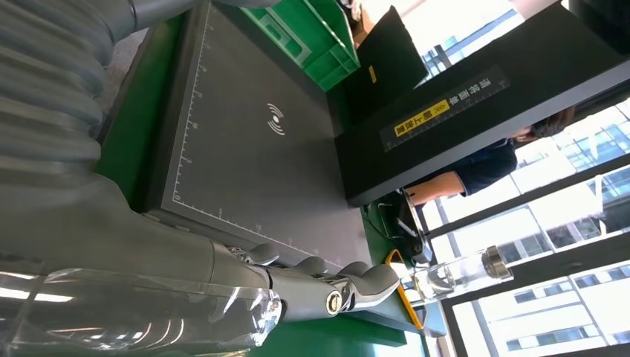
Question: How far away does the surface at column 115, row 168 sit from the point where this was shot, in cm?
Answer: 28.7 cm.

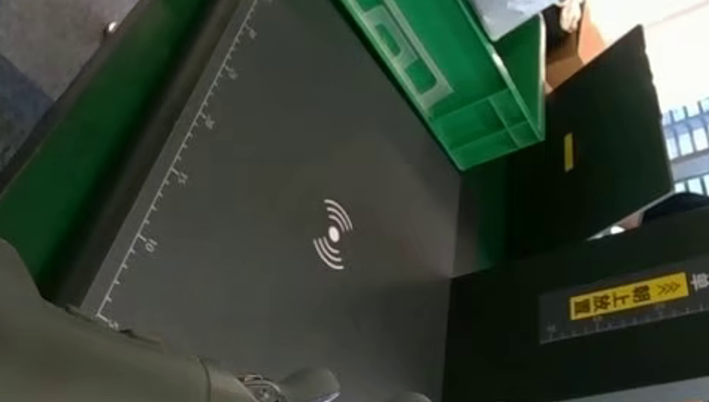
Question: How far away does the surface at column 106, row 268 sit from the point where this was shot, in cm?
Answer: 32.6 cm.

